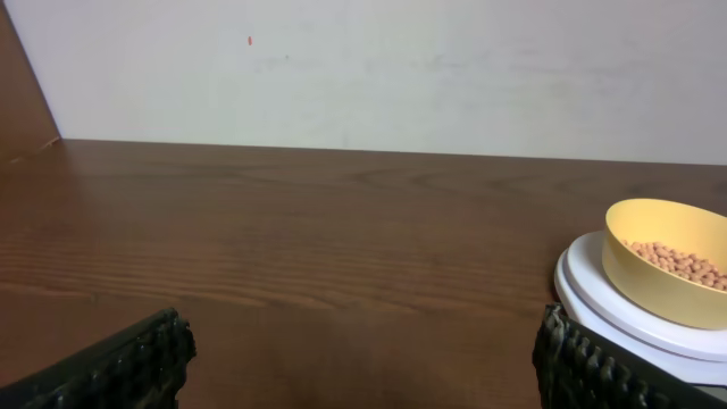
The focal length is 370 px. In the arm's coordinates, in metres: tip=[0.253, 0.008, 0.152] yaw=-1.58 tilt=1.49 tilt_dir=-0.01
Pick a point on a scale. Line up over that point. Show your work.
Scale: at (685, 350)
Going straight down, the gripper lands: below the picture
Offset right in the picture ≈ 0.225 m
Offset up in the picture ≈ 0.103 m
Picture right, in the arm's axes = (cos(yaw), sin(yaw)) = (cos(-1.58), sin(-1.58)) = (-0.009, -1.000)
Picture up, in the arm's axes = (-sin(yaw), cos(yaw)) = (1.000, -0.009)
Move = offset right × picture right + offset up × picture up = 0.225 × (-0.009, -1.000) + 0.103 × (1.000, -0.009) = (0.101, -0.226) m
Target = tip + move = (0.253, 0.008) + (0.101, -0.226) = (0.354, -0.218) m
Length of the move = √(0.101² + (-0.226)²) = 0.248 m
Lined up before the move (within 0.02 m)? 0.248 ≥ 0.02, so no
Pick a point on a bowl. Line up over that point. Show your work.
Bowl: at (644, 220)
Going straight down, the gripper lands: below the picture
Offset right in the picture ≈ 0.253 m
Offset up in the picture ≈ 0.213 m
Picture right, in the arm's axes = (cos(yaw), sin(yaw)) = (cos(-1.58), sin(-1.58)) = (-0.009, -1.000)
Picture up, in the arm's axes = (-sin(yaw), cos(yaw)) = (1.000, -0.009)
Move = offset right × picture right + offset up × picture up = 0.253 × (-0.009, -1.000) + 0.213 × (1.000, -0.009) = (0.211, -0.255) m
Target = tip + move = (0.253, 0.008) + (0.211, -0.255) = (0.464, -0.247) m
Length of the move = √(0.211² + (-0.255)²) = 0.331 m
Lined up before the move (within 0.02 m)? 0.331 ≥ 0.02, so no
